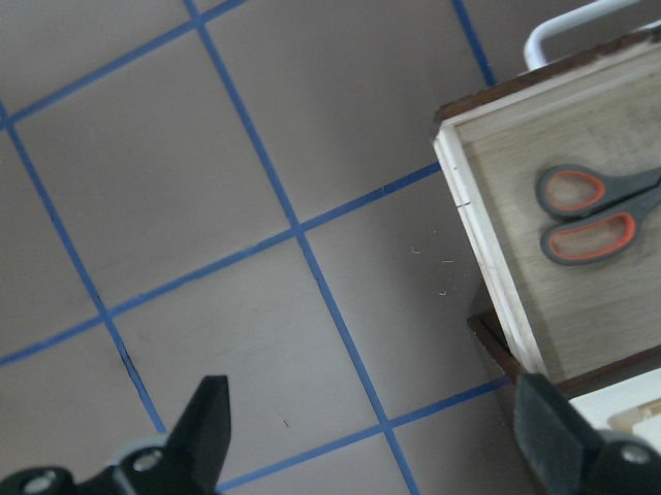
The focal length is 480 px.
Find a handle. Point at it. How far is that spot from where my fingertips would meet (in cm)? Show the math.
Where the fingertips would meet: pixel (370, 420), depth ~ 16.0 cm
Handle: pixel (572, 191), depth ~ 36.2 cm
Forward = object depth - fingertip depth = 36.2 - 16.0 = 20.2 cm
Right of the fingertips ~ 16.8 cm
Down from the fingertips ~ -10.0 cm
Distance = sqrt(forward**2 + right**2 + down**2) = sqrt(20.2**2 + 16.8**2 + (-10.0)**2) = 28.1 cm
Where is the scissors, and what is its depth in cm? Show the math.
Location: (606, 206)
Opposite edges: (598, 172), (598, 260)
Size in pixels = 260 - 172 = 88 px
Physical size ~ 6.6 cm
Distance = focal length * physical size / size in pixels = 480 * 6.6 / 88 = 36.0 cm
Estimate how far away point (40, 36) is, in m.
0.52
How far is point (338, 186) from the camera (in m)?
0.50
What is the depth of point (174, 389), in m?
0.53
